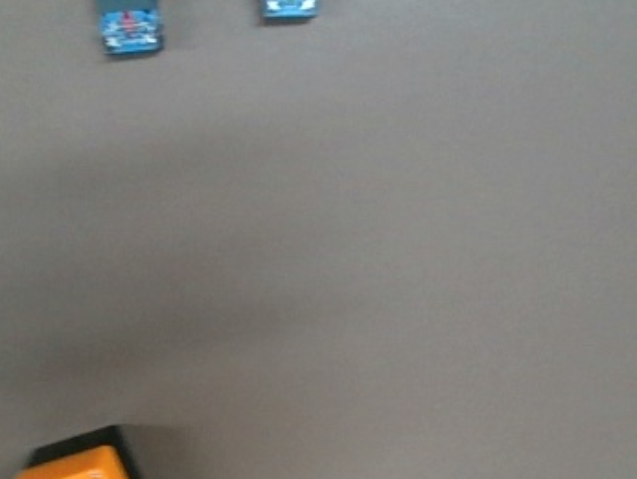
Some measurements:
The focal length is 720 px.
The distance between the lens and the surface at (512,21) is 19.1 in.
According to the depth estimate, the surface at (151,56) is 18.5 in from the camera.
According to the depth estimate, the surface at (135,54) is 18.5 in from the camera.
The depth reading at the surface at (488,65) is 19.3 in.
